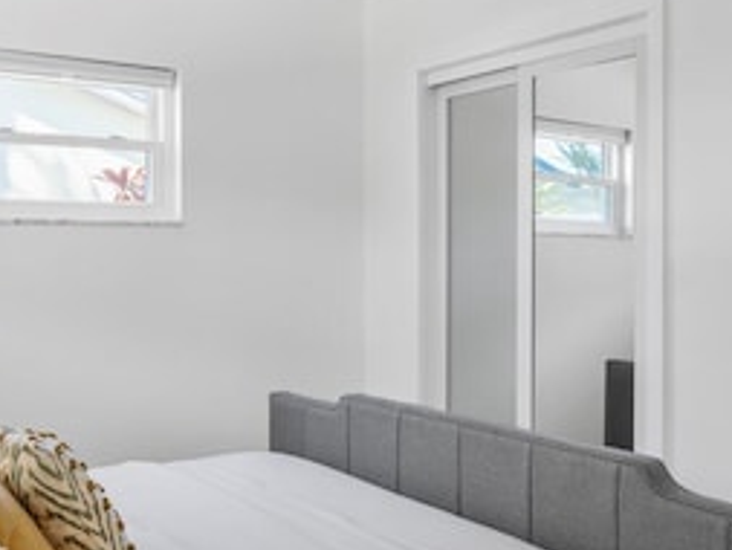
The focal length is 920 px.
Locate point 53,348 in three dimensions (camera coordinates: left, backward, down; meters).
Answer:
(1.20, -3.58, 0.28)

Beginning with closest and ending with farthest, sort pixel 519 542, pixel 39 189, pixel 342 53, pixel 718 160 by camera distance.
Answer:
pixel 519 542 < pixel 718 160 < pixel 39 189 < pixel 342 53

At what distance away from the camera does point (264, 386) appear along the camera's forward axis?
4.11 m

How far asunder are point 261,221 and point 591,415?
1637 mm

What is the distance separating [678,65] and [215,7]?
1.99 m

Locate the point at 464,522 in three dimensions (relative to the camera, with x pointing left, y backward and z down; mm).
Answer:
(-231, -2174, 577)

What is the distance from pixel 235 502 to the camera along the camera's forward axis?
231cm

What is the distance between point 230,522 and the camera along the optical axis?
7.03 feet

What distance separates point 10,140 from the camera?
3.59 m

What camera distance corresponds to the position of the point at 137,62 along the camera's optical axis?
3783 millimetres

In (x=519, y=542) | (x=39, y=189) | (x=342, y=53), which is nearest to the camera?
(x=519, y=542)

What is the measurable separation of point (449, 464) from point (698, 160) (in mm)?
1375

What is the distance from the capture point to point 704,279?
2949 mm

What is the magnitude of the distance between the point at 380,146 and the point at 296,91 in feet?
1.55

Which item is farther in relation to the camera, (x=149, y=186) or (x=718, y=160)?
(x=149, y=186)

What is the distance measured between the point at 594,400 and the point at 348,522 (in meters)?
1.67

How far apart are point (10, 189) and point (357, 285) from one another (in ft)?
5.29

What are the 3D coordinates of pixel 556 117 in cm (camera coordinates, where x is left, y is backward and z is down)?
(-76, -365, -63)

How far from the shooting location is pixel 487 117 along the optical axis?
398cm

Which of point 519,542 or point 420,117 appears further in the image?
point 420,117

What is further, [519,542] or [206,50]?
[206,50]

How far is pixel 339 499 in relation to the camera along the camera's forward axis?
2333 mm

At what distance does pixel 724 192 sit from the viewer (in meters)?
2.89
